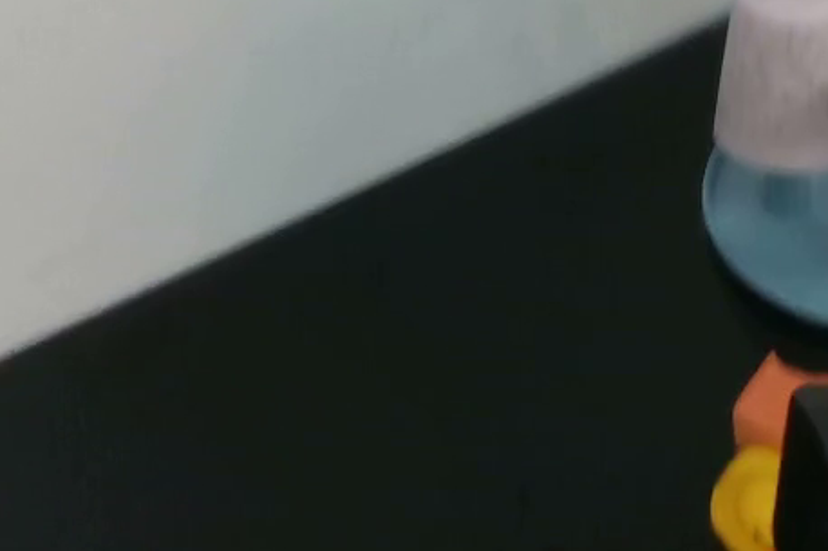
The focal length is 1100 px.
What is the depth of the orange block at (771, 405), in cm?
51.7
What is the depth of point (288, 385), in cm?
60.4
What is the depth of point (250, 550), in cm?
53.3
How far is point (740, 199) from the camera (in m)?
0.636
